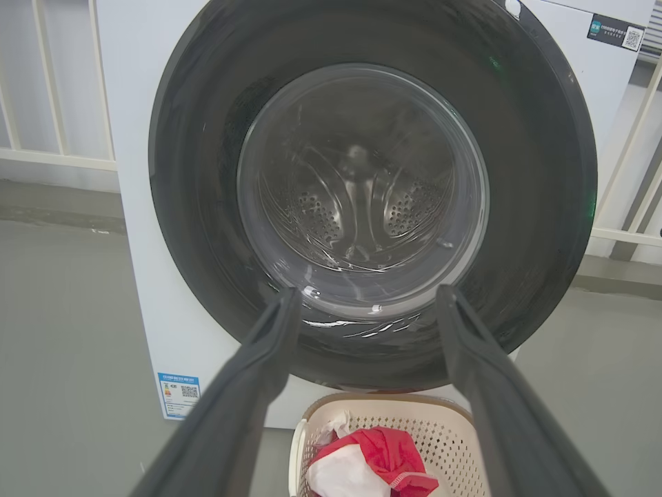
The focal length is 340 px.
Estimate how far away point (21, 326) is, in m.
0.675
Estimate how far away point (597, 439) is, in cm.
77.4
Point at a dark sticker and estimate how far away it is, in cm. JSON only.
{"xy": [614, 32], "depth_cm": 35.6}
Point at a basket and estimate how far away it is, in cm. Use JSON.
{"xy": [436, 422], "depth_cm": 61.0}
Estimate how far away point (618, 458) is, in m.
0.736
